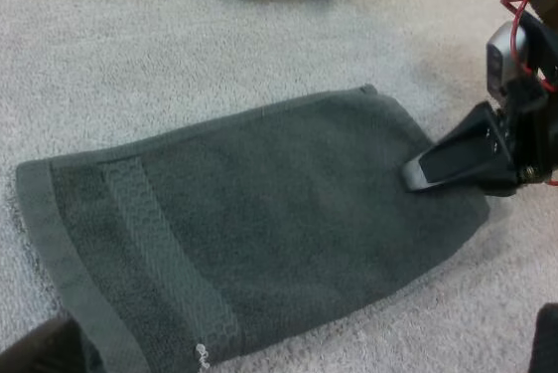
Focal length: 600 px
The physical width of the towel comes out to 14.6cm.
